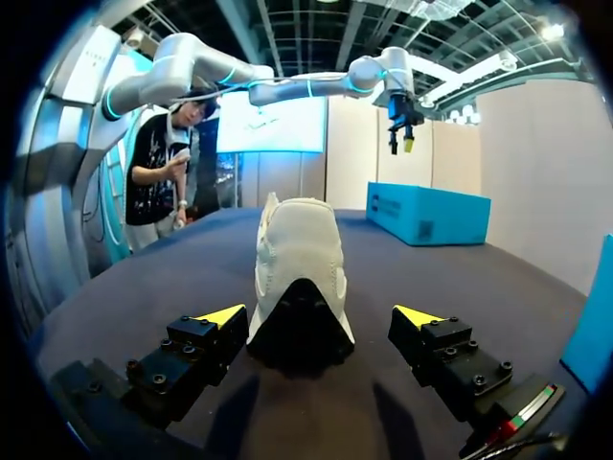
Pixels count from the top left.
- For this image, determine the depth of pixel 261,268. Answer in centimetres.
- 13.6cm
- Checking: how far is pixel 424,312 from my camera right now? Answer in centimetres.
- 20.0cm
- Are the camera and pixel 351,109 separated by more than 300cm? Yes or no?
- no
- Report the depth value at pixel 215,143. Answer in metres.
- 1.906m
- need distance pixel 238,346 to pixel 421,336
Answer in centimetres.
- 9.9cm
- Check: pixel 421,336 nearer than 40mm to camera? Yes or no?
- no
